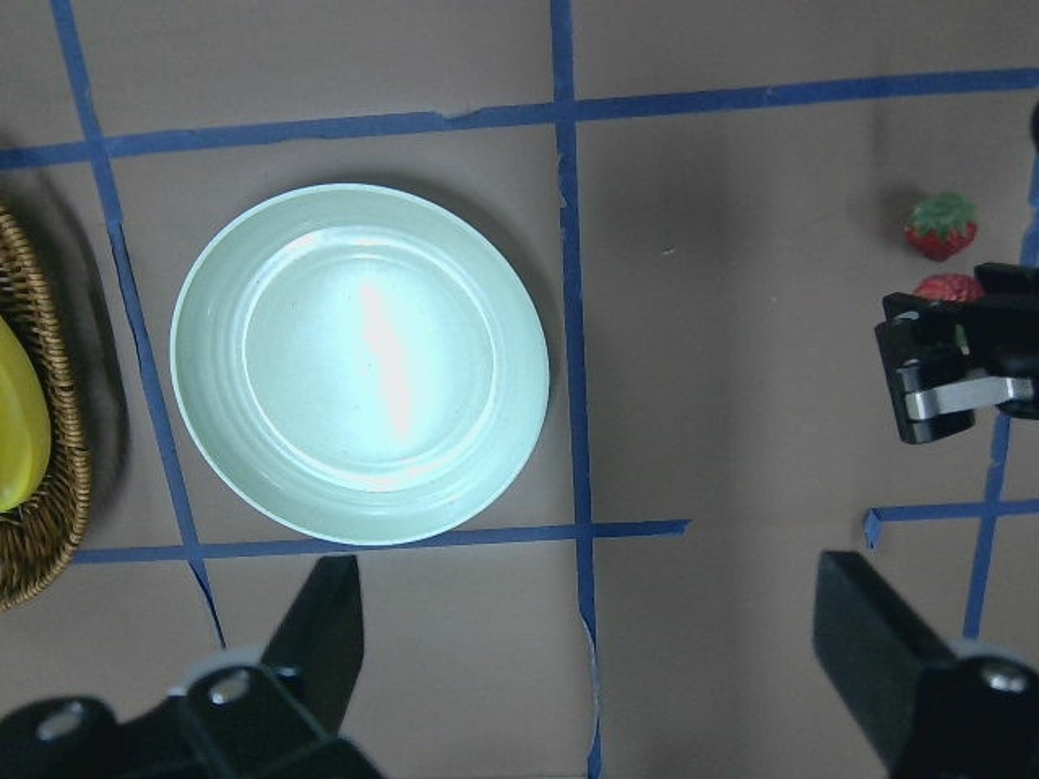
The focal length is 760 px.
Query: Swinging the camera left or right would put the plate at pixel column 359, row 356 closer to the centre of view. Which is it?
Result: left
Query: Held up at the same distance, which would hide a larger area of the wall behind it, the strawberry at pixel column 944, row 228 or the plate at pixel column 359, row 356?
Result: the plate
